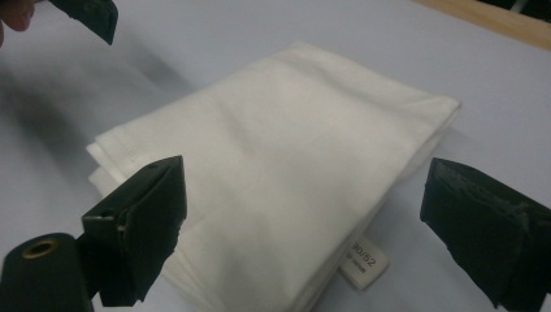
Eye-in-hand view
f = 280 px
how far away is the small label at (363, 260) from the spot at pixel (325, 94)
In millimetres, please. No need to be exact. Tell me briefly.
The distance is about 93 mm.
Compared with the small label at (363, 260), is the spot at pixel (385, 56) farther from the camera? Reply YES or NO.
YES.
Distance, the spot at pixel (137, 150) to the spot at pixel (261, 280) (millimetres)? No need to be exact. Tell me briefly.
That's roughly 92 mm.
